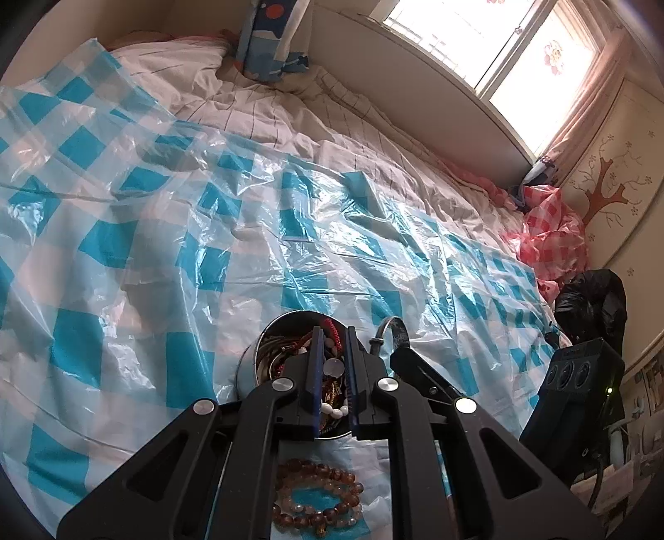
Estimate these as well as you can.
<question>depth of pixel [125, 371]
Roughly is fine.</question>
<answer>13 cm.</answer>
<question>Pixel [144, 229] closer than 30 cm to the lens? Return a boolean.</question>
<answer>True</answer>
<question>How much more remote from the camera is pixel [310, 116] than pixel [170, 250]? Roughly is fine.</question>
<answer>43 cm.</answer>
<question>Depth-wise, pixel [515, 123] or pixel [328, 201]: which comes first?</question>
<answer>Pixel [328, 201].</answer>
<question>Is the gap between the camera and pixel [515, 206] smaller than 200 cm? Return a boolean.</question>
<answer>True</answer>
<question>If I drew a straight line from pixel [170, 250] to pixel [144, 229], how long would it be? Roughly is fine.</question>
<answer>4 cm.</answer>
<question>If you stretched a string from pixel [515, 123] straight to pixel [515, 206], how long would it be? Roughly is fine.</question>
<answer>51 cm.</answer>
